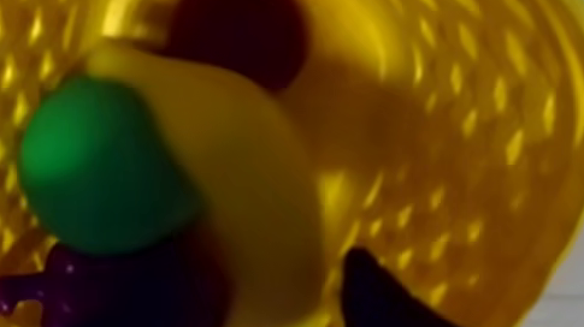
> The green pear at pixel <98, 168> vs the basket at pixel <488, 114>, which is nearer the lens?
green pear
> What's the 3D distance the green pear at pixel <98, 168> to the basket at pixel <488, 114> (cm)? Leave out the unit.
12.3
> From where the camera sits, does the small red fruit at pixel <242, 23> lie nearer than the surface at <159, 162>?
No.
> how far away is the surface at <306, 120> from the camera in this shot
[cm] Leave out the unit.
18.1
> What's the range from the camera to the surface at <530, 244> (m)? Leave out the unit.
0.132
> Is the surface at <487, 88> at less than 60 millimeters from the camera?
No.
